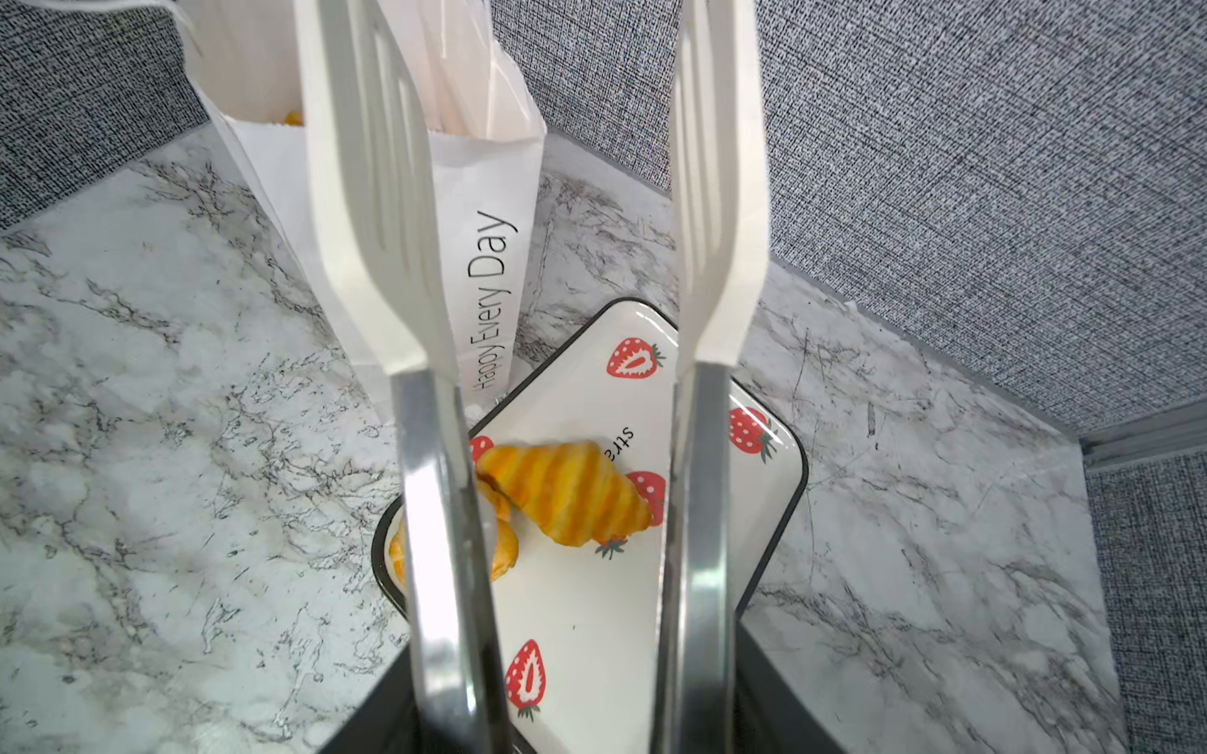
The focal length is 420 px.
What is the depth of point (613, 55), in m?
0.52
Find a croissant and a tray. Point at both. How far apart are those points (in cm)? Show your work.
Croissant: at (563, 482), depth: about 33.9 cm
Tray: at (576, 598), depth: about 34.7 cm
Offset in the image plane: about 9.1 cm
Depth offset = 34.7 - 33.9 = 0.8 cm
Total distance = sqrt(offset in the image plane^2 + depth offset^2) = sqrt(9.1^2 + 0.8^2) = 9.1 cm
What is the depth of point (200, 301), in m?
0.39
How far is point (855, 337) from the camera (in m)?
0.56
